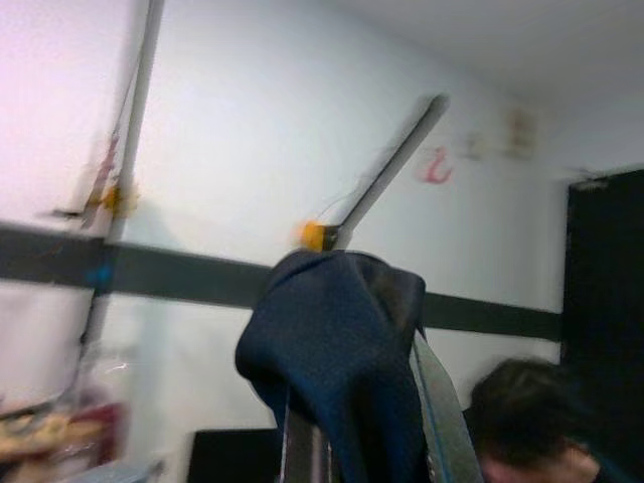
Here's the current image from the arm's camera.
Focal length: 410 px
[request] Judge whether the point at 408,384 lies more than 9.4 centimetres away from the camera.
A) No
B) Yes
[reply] A) No
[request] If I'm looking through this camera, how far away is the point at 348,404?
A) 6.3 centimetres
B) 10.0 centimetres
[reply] A) 6.3 centimetres
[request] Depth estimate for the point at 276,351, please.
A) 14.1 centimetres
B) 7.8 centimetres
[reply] B) 7.8 centimetres
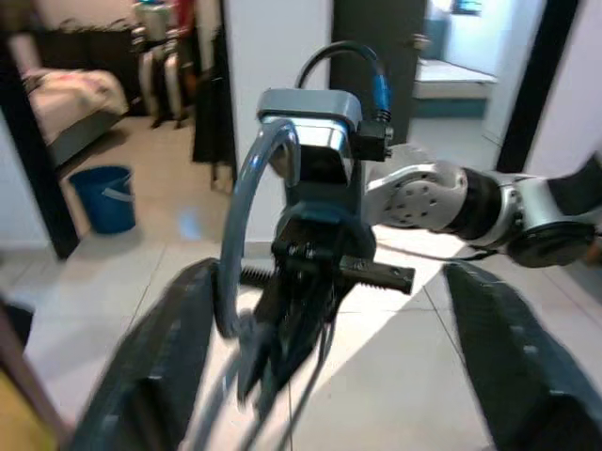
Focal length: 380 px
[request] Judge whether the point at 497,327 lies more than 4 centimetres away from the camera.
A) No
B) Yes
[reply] B) Yes
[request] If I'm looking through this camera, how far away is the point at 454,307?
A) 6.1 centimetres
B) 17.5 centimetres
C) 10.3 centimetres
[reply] C) 10.3 centimetres
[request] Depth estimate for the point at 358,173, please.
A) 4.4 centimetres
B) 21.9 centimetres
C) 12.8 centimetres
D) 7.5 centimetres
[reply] B) 21.9 centimetres
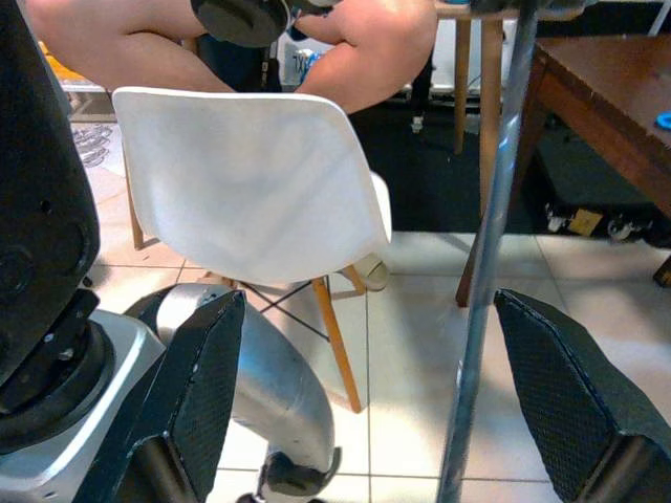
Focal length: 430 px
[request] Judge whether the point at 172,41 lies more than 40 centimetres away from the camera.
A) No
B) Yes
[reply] B) Yes
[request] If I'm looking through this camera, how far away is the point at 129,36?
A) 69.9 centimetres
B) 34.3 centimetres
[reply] A) 69.9 centimetres
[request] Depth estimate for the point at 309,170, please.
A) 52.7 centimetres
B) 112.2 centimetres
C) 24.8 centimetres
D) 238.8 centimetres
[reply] A) 52.7 centimetres
